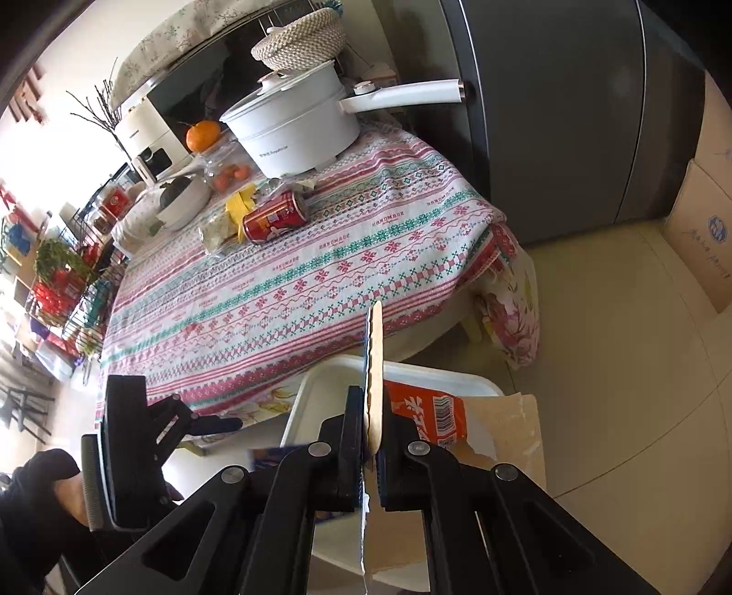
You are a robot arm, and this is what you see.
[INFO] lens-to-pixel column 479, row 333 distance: 519mm
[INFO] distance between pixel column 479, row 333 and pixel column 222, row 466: 668mm
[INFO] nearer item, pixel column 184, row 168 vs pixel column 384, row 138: Pixel column 384, row 138
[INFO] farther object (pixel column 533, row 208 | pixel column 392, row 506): Pixel column 533, row 208
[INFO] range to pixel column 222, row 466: 563mm
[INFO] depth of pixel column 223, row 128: 469mm
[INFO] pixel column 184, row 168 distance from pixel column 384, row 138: 612mm
